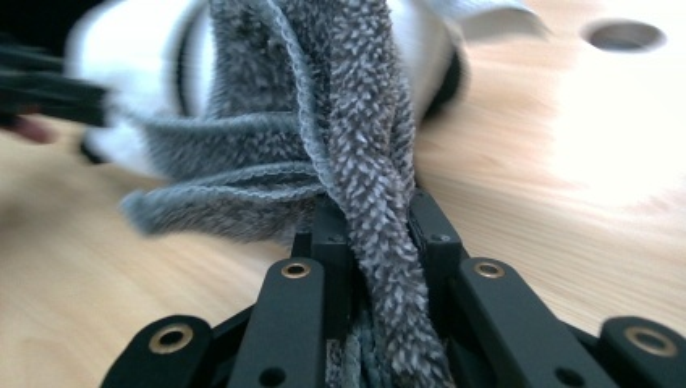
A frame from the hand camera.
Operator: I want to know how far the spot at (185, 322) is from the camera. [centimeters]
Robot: About 6.0 centimeters.
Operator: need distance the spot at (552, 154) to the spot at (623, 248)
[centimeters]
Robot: About 6.6 centimeters.
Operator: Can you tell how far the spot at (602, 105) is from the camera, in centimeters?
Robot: About 22.5 centimeters.
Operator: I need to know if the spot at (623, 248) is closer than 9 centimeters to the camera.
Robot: Nope.
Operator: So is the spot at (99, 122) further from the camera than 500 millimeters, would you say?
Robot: Nope.
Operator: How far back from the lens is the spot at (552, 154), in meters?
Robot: About 0.208 meters.
